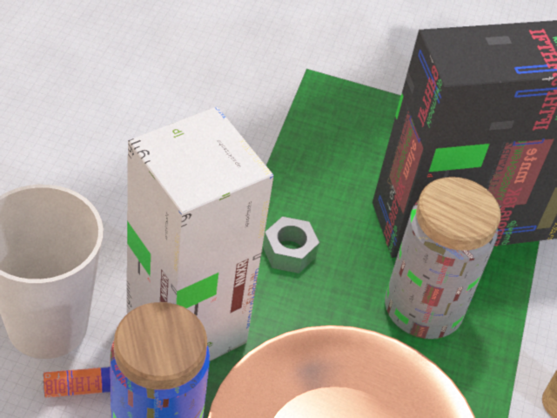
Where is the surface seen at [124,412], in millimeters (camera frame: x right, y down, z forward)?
(-100, 131, 717)

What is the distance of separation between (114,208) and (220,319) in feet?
0.578

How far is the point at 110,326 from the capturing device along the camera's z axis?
853 millimetres

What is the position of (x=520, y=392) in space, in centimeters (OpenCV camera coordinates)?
(18.6, 14.1, 85.5)

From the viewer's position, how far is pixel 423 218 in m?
0.788

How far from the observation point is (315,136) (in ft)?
3.292

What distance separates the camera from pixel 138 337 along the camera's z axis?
27.26 inches

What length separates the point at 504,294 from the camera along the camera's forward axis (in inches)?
35.89

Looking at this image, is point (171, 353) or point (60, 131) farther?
point (60, 131)

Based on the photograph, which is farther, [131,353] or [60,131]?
[60,131]

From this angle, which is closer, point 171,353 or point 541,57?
point 171,353

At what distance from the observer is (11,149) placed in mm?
957

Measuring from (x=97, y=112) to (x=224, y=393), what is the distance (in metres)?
0.318

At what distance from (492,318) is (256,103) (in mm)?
297

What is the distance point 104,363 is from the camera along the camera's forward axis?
832 millimetres

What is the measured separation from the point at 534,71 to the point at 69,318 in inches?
14.74

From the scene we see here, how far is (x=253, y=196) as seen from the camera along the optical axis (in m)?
0.710
